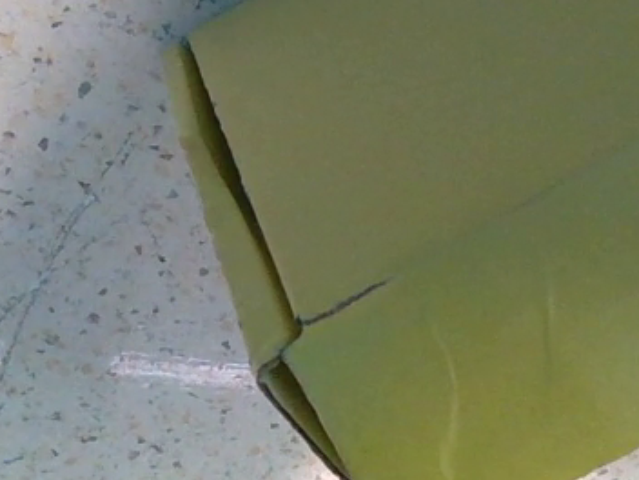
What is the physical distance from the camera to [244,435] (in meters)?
0.239

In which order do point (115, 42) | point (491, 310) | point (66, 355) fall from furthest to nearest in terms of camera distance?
point (66, 355)
point (115, 42)
point (491, 310)

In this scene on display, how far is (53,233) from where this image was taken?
0.673 feet

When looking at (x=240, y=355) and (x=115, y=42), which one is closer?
(x=115, y=42)

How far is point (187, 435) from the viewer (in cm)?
23.5

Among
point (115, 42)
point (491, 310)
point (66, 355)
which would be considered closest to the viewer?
point (491, 310)

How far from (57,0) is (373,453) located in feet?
0.506

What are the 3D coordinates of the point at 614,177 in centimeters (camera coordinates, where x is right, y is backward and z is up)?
(3.2, -7.6, 0.7)

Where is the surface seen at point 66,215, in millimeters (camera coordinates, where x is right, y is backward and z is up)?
(-71, -204, 7)

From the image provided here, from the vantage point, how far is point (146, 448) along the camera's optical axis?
0.235 meters

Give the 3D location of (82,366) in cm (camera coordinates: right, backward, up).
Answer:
(-7.3, -22.1, -3.9)

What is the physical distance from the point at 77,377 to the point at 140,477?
0.044 meters

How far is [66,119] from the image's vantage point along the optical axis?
19.5 centimetres

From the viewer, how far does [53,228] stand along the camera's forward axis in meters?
0.205

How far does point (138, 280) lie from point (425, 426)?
0.151 meters

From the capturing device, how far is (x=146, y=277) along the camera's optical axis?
214 millimetres

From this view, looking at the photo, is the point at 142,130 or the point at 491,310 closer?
the point at 491,310

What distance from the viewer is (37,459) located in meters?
0.229

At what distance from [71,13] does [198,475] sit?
15.1 centimetres

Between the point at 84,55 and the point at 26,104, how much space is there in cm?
2.0

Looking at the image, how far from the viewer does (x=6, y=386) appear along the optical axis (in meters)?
0.218

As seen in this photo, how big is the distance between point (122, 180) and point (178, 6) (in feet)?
0.164
